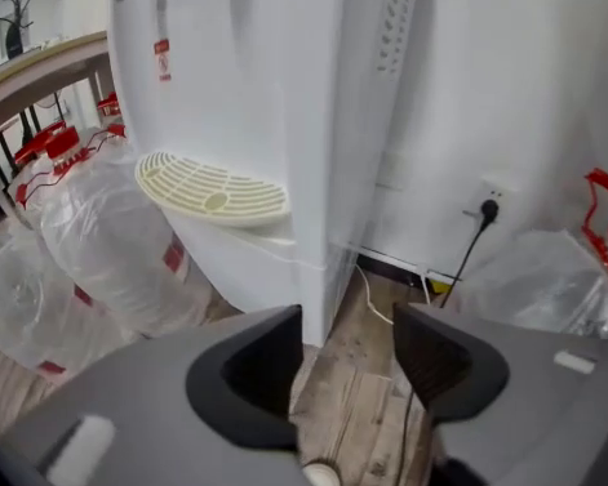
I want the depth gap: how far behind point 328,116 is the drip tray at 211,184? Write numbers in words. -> Ninety-three millimetres.
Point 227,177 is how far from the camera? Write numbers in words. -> One hundred seventy-three millimetres.
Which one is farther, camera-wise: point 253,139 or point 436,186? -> Point 436,186.
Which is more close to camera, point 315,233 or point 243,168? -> Point 315,233.
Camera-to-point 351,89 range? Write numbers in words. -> Eighty-five millimetres.
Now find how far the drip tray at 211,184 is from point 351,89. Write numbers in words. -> One hundred forty-two millimetres.
